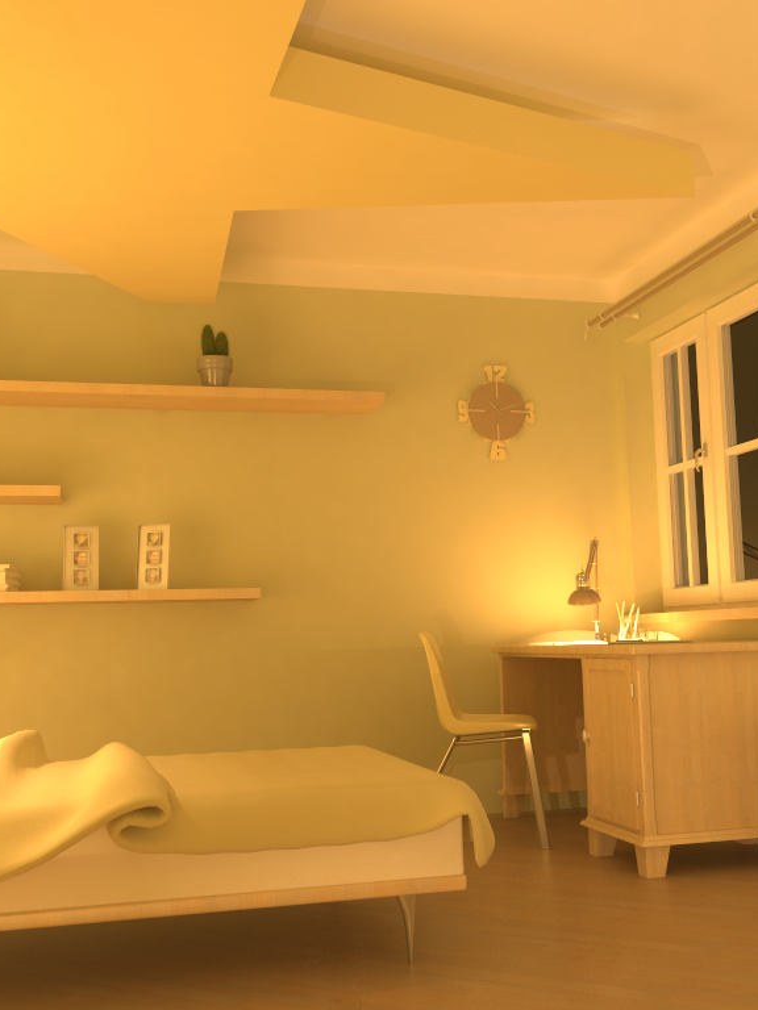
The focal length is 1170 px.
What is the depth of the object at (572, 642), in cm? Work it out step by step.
Edges: (529, 644), (605, 644)
Real size: about 31.9 cm
Size in pixels = 605 - 529 = 76 px
Distance from the camera = focal length * real size / size in pixels = 1170 * 31.9 / 76 = 491.1 cm
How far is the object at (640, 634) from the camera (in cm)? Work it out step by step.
Edges: (612, 634), (659, 633)
Real size: about 20.0 cm
Size in pixels = sqrt((659 - 612)^2 + (634 - 633)^2) = 47 px
Distance from the camera = focal length * real size / size in pixels = 1170 * 20.0 / 47 = 497.9 cm
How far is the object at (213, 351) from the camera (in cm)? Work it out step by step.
Edges: (209, 324), (203, 385)
Real size: about 25.0 cm
Size in pixels = sqrt((209 - 203)^2 + (385 - 324)^2) = 61 px
Distance from the camera = focal length * real size / size in pixels = 1170 * 25.0 / 61 = 479.5 cm
